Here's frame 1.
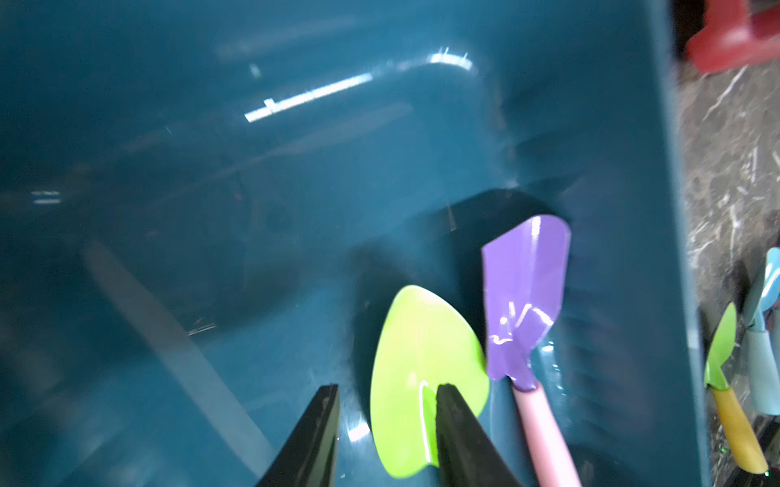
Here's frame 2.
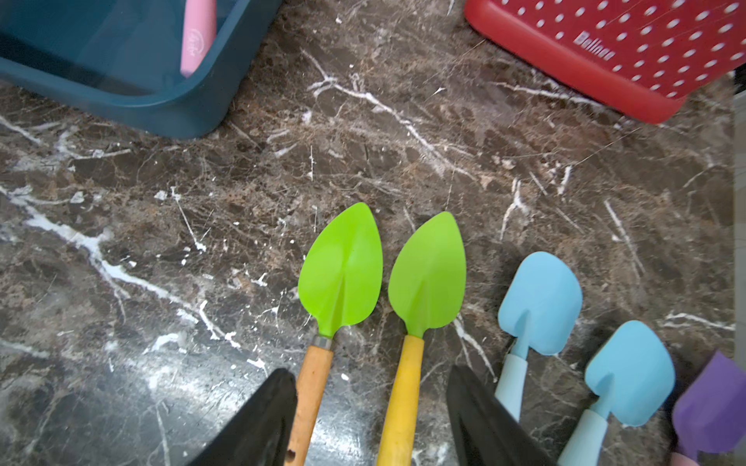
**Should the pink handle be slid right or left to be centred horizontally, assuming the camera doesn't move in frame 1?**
left

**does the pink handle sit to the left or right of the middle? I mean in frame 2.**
left

